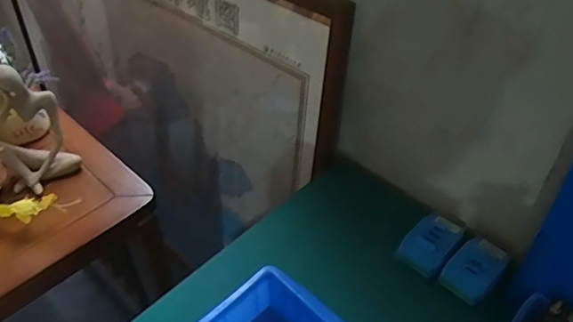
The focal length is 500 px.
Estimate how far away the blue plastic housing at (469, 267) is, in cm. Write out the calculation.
Opposite edges: (492, 243), (456, 295)
Real span: about 9.1 cm
Apparent span = sqrt((492 - 456)^2 + (295 - 243)^2) = 63 px
Depth = focal length * real span / apparent span = 500 * 9.1 / 63 = 72.2 cm
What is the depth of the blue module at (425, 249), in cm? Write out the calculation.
Opposite edges: (446, 219), (412, 268)
Real span: about 9.0 cm
Apparent span = sqrt((446 - 412)^2 + (268 - 219)^2) = 60 px
Depth = focal length * real span / apparent span = 500 * 9.0 / 60 = 75.0 cm
